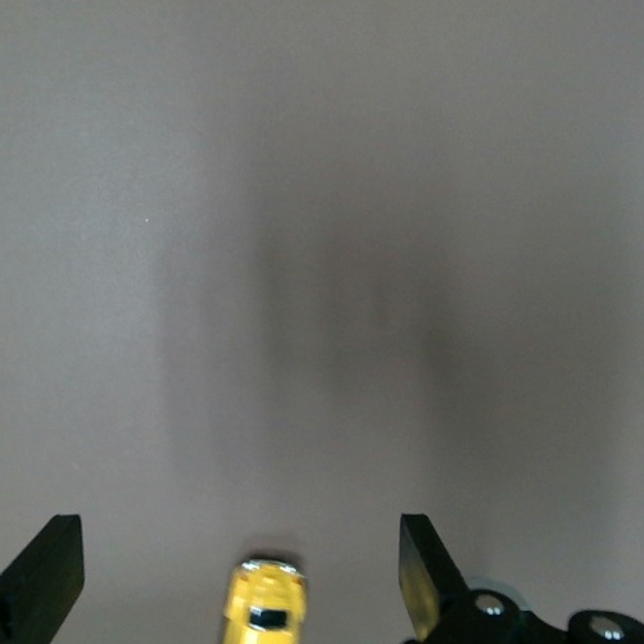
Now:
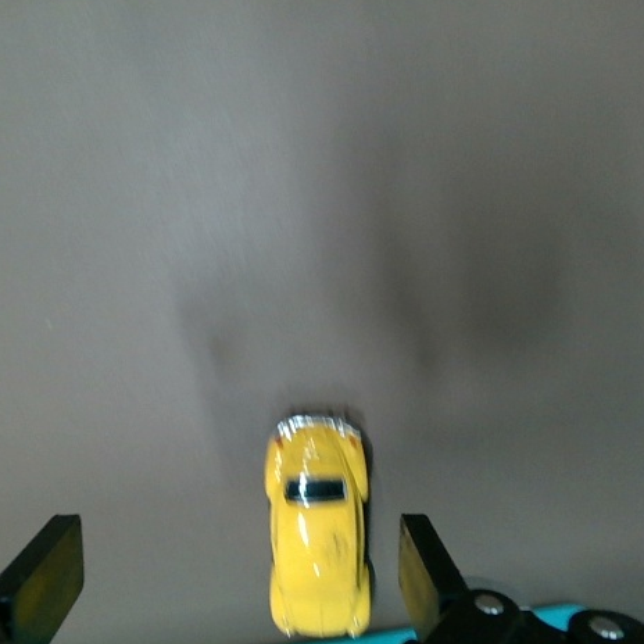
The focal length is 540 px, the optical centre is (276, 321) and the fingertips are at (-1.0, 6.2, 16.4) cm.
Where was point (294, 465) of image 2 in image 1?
[252, 595]
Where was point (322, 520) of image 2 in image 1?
[268, 637]
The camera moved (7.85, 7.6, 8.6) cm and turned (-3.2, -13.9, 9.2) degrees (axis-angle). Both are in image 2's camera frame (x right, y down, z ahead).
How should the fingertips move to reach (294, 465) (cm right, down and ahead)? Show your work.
In image 1: (252, 595)
Lens distortion: small
With the camera's turn undone = (252, 595) rotated by (3.2, 13.9, -9.2) degrees = (425, 555)
Shift in x = 425 - 294 = 131 px
Pixels from centre = 425 - 276 = 149 px
Depth = (focal length * move right - pixels from centre * move ahead) / shift = (540 * 7.85 - 149 * 8.6) / 131 = (4239 - 1281.4) / 131 = 2957.6 / 131 = 22.6 cm
Right of the camera = (x - centre x) * depth / focal length = (294 - 276) * 22.6 / 540 = 0.8 cm
Down from the camera = (y - centre y) * depth / focal length = (465 - 321) * 22.6 / 540 = 6.0 cm
From the fingertips = (right, down, depth) - fingertips = (0.8, 6.0, 22.6) - (-1.0, 6.2, 16.4) = (1.8, -0.2, 6.2) cm
Between the fingers? no
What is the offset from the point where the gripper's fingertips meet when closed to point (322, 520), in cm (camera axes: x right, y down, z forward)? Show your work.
In image 1: (268, 637)
Lens distortion: small
With the camera's turn undone = (268, 637) rotated by (3.2, 13.9, -9.2) degrees = (448, 595)
Shift in x = 448 - 322 = 126 px
Pixels from centre = 448 - 276 = 172 px
Depth = (focal length * move right - pixels from centre * move ahead) / shift = (540 * 7.85 - 172 * 8.6) / 126 = (4239 - 1479.2) / 126 = 2759.8 / 126 = 21.9 cm
Right of the camera = (x - centre x) * depth / focal length = (322 - 276) * 21.9 / 540 = 1.9 cm
Down from the camera = (y - centre y) * depth / focal length = (520 - 321) * 21.9 / 540 = 8.1 cm
From the fingertips = (right, down, depth) - fingertips = (1.9, 8.1, 21.9) - (-1.0, 6.2, 16.4) = (2.9, 1.9, 5.5) cm
Between the fingers? no
